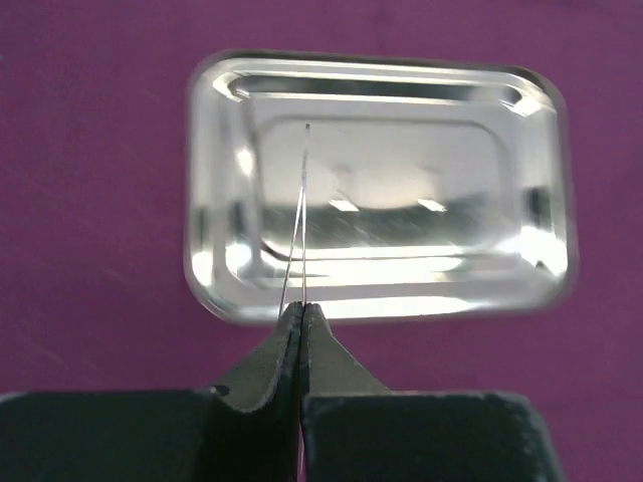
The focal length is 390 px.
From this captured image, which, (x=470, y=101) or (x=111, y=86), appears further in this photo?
(x=470, y=101)

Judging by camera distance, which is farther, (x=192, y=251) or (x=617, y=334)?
(x=617, y=334)

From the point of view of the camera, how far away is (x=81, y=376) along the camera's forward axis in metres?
0.21

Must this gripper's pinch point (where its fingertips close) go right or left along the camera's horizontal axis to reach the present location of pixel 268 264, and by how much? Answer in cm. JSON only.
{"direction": "left", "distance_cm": 2.7}

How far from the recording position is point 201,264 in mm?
225

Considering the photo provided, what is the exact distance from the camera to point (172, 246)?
8.95 inches

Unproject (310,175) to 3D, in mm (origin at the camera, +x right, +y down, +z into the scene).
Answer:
(-11, -43, 244)

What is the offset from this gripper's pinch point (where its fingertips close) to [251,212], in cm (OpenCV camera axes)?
(-3.8, -4.4, 8.7)

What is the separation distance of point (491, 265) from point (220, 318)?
0.577ft

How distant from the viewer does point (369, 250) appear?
9.66 inches

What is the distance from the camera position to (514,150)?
0.879 ft

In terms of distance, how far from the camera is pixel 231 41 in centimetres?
24.4

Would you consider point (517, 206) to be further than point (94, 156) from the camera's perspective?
Yes

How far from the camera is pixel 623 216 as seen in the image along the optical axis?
0.28 m

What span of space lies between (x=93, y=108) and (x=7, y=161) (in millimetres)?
55

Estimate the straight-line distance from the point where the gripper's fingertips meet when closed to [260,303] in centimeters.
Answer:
8.8

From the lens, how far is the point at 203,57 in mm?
240

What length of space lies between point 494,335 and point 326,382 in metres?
0.21

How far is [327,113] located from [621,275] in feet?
0.78

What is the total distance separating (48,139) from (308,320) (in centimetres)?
20.3

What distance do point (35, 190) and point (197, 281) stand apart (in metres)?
0.10

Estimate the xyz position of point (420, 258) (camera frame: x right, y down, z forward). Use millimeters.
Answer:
(59, 9, 250)

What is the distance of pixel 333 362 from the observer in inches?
3.51

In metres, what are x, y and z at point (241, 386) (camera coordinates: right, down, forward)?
(-0.017, 0.027, 0.075)

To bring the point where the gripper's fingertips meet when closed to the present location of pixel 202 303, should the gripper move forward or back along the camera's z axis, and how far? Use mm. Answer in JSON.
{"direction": "forward", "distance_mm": 79}
